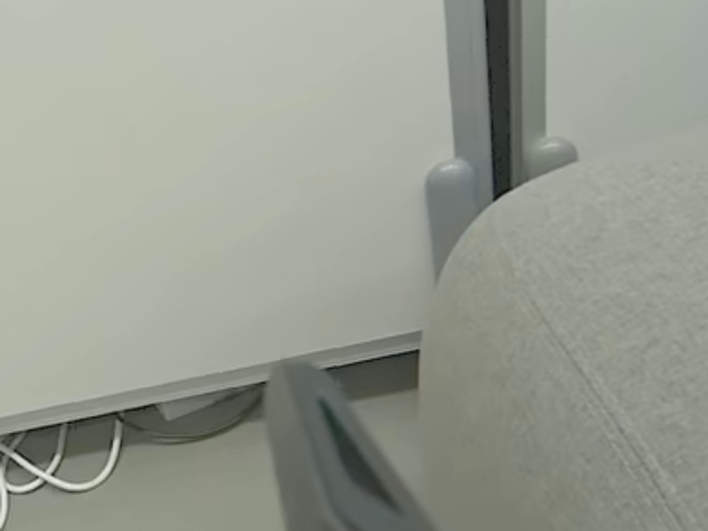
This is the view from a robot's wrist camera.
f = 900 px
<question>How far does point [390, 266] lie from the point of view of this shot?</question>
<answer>Its depth is about 83.3 cm.</answer>
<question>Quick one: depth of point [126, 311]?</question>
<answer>About 79.2 cm.</answer>
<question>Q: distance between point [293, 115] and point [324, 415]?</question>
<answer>It comes to 66.8 cm.</answer>
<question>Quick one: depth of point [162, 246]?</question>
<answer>Roughly 77.0 cm from the viewpoint.</answer>
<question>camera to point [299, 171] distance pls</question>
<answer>The depth is 77.0 cm.</answer>
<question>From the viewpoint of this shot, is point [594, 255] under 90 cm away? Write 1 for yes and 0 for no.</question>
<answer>1</answer>
